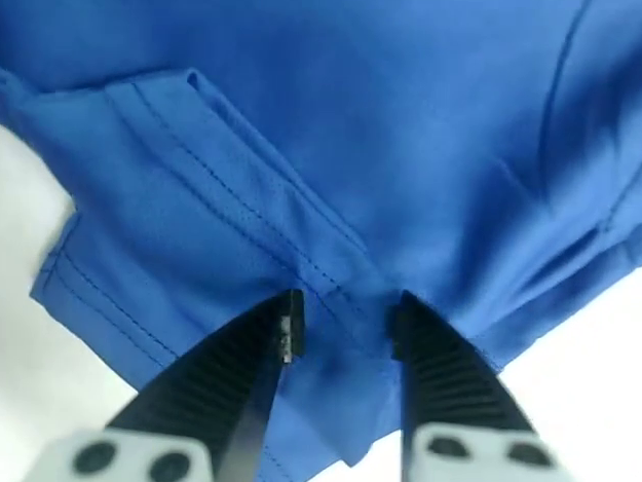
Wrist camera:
estimated depth of pixel <123, 101>	11.7 cm.
measured depth of pixel <387, 224>	12.4 cm.
farther one between pixel <370, 213> and pixel <617, 370>	Pixel <617, 370>.
point-to-point distance pixel <387, 224>–pixel <386, 342>	3.6 cm.
